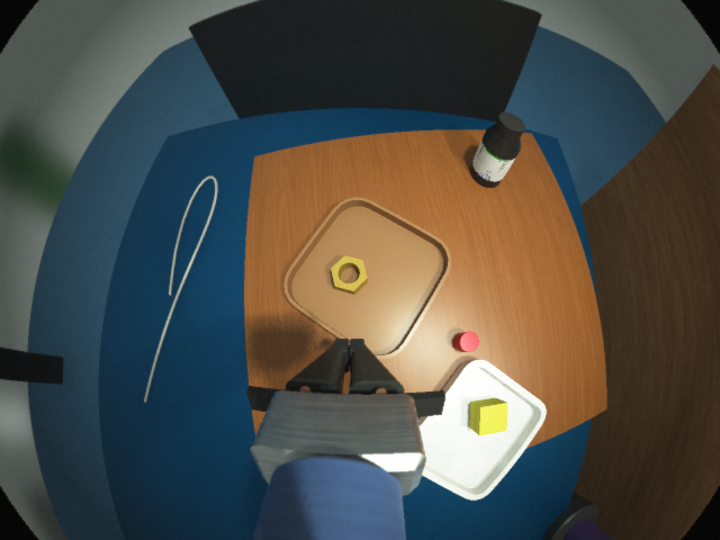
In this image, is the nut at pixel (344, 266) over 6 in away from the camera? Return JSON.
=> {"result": true}
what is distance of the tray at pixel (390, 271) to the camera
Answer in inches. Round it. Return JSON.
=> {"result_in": 10}
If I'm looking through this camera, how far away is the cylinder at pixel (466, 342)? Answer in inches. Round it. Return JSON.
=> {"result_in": 9}
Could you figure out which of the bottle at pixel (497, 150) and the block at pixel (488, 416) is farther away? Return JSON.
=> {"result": "bottle"}
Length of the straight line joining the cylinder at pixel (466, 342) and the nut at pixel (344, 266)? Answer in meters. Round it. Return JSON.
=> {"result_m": 0.14}
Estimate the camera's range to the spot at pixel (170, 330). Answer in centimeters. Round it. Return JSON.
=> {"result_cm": 27}
